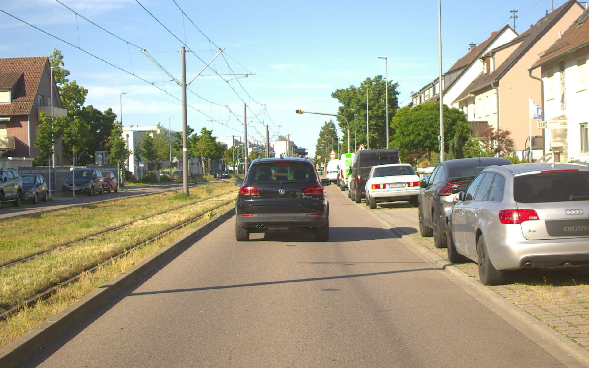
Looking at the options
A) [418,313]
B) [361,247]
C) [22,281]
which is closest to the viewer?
[418,313]

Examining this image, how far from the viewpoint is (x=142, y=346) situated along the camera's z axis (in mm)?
8870

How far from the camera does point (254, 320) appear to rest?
33.8 ft

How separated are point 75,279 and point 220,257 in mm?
3413

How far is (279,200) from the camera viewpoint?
1966 cm

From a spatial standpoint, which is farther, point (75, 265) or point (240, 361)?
point (75, 265)

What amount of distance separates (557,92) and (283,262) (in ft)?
121

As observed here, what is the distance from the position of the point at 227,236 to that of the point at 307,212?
2796mm

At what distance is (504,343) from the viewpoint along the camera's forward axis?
904 cm

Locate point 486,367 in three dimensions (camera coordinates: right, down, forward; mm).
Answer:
(1460, 1405, 7931)

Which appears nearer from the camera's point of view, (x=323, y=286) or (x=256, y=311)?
(x=256, y=311)

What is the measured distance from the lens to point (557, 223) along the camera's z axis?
11.9 metres

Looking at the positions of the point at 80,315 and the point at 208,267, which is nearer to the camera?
the point at 80,315

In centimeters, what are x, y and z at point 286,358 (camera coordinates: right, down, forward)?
(-4, 142, 846)

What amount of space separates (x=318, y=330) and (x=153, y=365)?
2.14 metres

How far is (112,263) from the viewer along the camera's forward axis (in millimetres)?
16825

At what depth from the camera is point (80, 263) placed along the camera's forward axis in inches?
624

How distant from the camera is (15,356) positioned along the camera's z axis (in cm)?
783

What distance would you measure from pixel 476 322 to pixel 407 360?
7.39 feet

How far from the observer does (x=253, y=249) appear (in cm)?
1888

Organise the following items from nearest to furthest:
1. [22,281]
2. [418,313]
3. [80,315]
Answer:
[80,315], [418,313], [22,281]

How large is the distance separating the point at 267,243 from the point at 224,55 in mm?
30187

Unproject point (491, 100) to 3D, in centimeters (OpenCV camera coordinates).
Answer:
(1330, -528, 7030)
